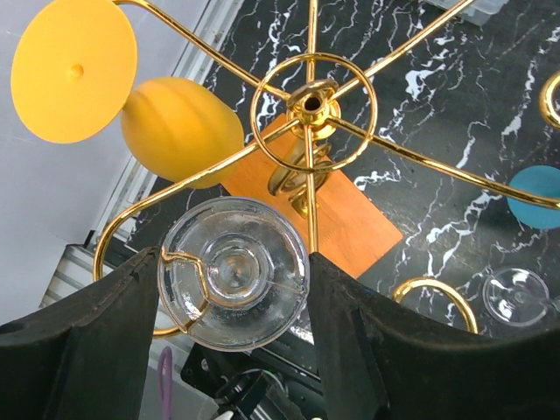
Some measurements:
The distance between the camera and the point at x=272, y=232 comes out to 0.141 m.
The distance separating the point at x=272, y=232 and the point at x=514, y=330 is roughly 0.438 m.
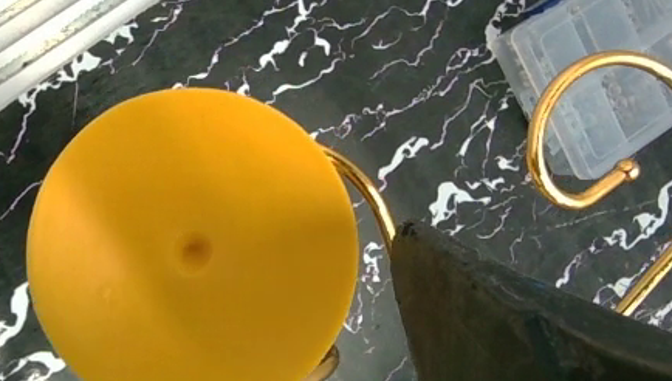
The distance between the camera and the point at x=513, y=151 comes out to 0.590 m.
The distance separating the point at x=10, y=0 and the point at x=471, y=64 is roughly 0.366 m.
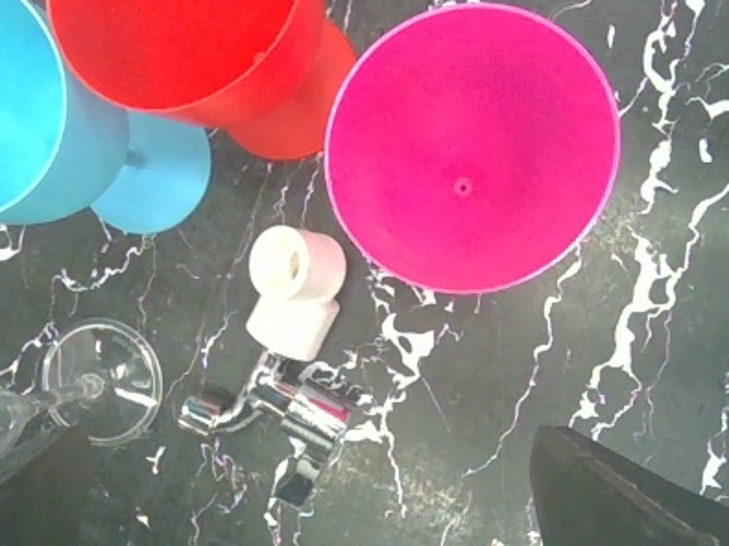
The distance between the camera and the point at x=691, y=251 comes out to 0.387 m.
The distance separating the point at x=26, y=375 and the point at x=480, y=176 is roughly 0.268 m.
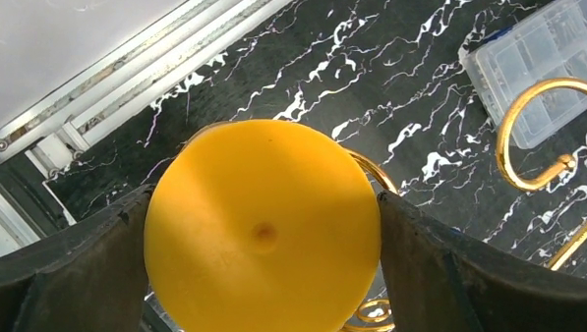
The distance between the camera and the point at x=470, y=83 comes out to 0.535 m.
The distance separating the point at x=470, y=83 and the point at x=424, y=2 is roughly 0.116 m.
